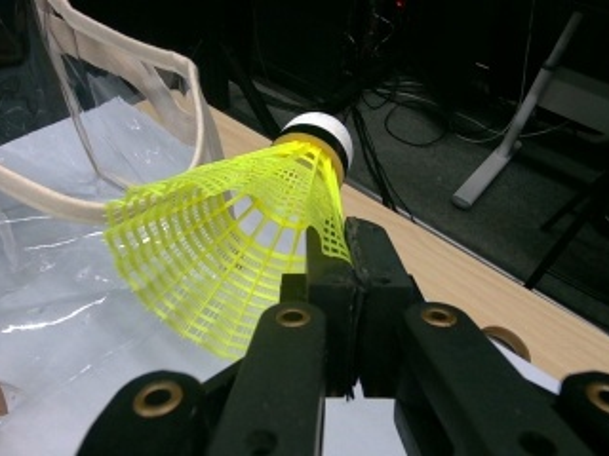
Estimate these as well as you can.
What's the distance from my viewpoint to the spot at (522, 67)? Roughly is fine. Around 156 cm.
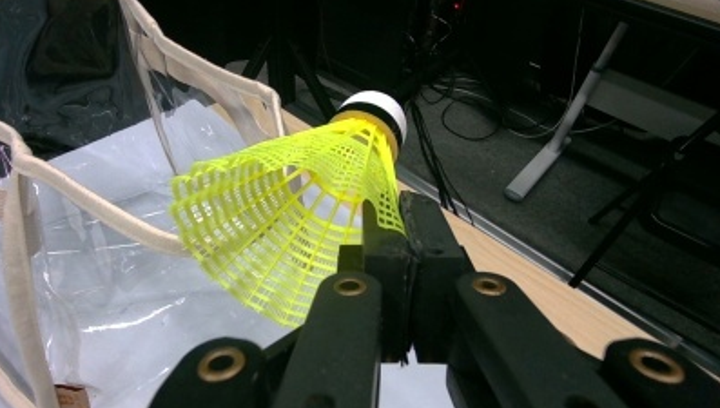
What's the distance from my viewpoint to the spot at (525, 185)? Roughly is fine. Around 140 cm.
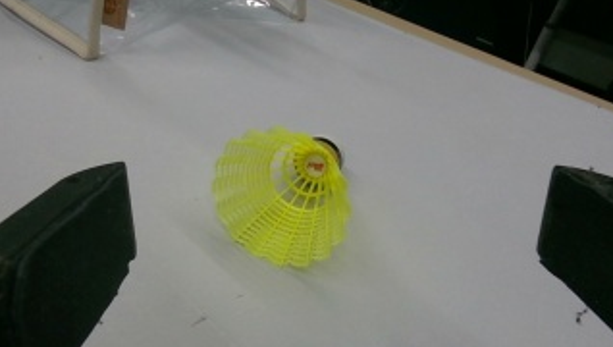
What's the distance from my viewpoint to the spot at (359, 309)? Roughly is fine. Around 19 cm.
